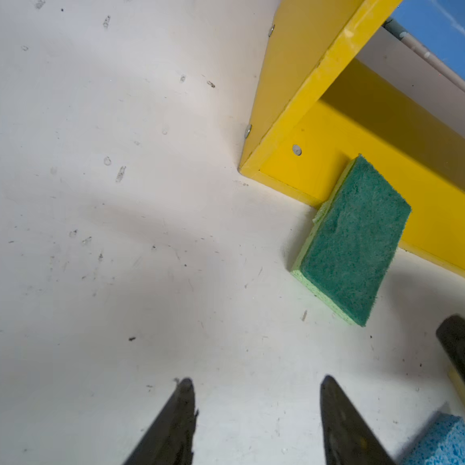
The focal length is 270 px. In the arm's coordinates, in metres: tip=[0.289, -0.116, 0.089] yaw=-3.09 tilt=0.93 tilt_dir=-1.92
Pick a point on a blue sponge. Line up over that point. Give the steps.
Blue sponge: pixel (443, 451)
Going straight down, the gripper lands at: (196, 370)
Offset right in the picture ≈ 0.190 m
Offset up in the picture ≈ -0.059 m
Picture right, in the arm's axes = (cos(yaw), sin(yaw)) = (cos(-3.09), sin(-3.09)) = (-0.999, -0.052)
Picture up, in the arm's axes = (-sin(yaw), cos(yaw)) = (0.052, -0.999)
Move = offset right · picture right + offset up · picture up = 0.190 · (-0.999, -0.052) + (-0.059) · (0.052, -0.999) = (-0.193, 0.049) m
New position = tip + move = (0.289, -0.116) + (-0.193, 0.049) = (0.096, -0.067) m
Distance to move = √((-0.193)² + 0.049²) = 0.199 m
Lined up to begin with (within 0.02 m)? 0.199 ≥ 0.02, so no
